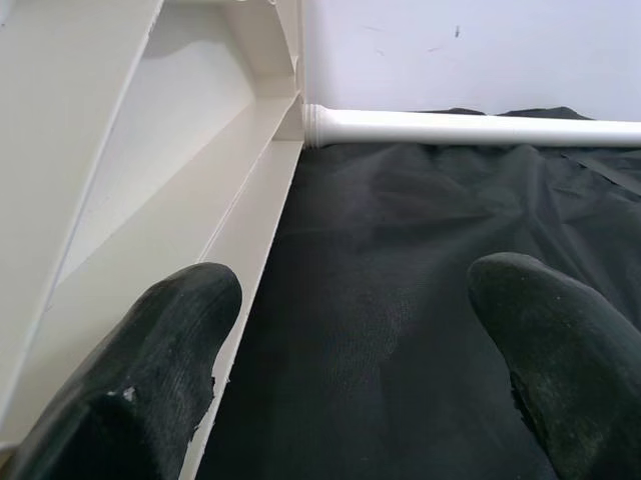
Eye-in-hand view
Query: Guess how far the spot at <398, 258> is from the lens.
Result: 0.253 metres
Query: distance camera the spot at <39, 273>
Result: 0.064 metres
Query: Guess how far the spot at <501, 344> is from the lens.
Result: 0.088 metres
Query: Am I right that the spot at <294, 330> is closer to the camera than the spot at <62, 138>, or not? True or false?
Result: False
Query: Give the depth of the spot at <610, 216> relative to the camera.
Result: 0.312 metres
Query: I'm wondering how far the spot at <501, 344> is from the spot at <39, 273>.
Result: 0.089 metres
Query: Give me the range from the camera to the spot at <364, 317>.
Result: 0.204 metres
